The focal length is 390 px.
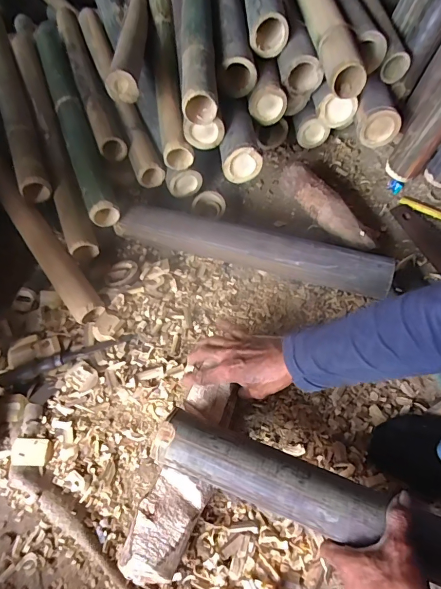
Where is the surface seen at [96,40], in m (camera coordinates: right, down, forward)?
(-0.312, -0.630, 1.045)

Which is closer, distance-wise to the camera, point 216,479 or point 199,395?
point 216,479

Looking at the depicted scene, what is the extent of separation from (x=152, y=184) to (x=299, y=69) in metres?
0.347

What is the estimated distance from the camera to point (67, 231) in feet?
2.459

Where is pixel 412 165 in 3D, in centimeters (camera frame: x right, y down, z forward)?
(38.1, -25.1, 80.3)

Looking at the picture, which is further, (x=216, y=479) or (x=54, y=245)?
(x=54, y=245)

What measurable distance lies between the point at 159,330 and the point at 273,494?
1.154 ft

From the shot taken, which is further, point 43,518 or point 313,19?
point 313,19

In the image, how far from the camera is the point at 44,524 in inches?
21.26

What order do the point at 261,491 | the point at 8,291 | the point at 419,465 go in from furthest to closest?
1. the point at 8,291
2. the point at 419,465
3. the point at 261,491

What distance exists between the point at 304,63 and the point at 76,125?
1.551 ft

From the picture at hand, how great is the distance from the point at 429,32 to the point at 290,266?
0.552 meters

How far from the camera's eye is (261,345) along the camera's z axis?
53.8 centimetres

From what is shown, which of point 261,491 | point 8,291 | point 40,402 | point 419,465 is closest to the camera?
point 261,491

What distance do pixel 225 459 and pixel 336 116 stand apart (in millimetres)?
683

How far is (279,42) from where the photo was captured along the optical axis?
776 millimetres

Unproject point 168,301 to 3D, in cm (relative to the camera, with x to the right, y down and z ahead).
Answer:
(-9.7, 1.6, 73.3)

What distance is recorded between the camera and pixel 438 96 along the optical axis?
74.8 cm

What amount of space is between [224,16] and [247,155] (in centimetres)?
30.3

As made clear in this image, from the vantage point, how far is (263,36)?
2.546ft

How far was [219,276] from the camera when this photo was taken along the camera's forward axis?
2.493ft

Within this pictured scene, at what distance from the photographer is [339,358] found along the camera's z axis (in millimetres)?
461

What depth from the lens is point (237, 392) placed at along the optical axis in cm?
57.1
